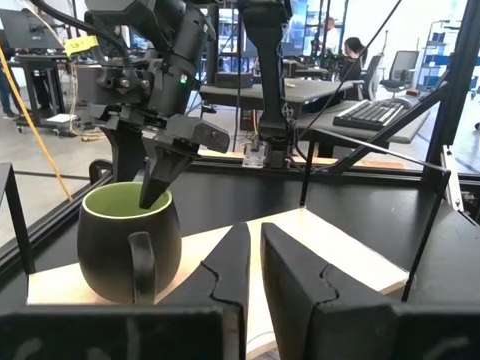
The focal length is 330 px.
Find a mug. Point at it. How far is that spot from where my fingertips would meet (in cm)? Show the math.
Where the fingertips would meet: pixel (255, 240), depth: about 11.0 cm
Mug: pixel (128, 240), depth: about 28.8 cm
Ahead = object depth - fingertip depth = 28.8 - 11.0 = 17.8 cm
Right of the fingertips: about -9.6 cm
Down from the fingertips: about 3.2 cm
Distance = sqrt(ahead^2 + right^2 + down^2) = sqrt(17.8^2 + (-9.6)^2 + 3.2^2) = 20.5 cm
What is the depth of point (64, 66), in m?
4.088
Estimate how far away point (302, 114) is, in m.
1.106
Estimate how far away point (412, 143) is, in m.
0.958
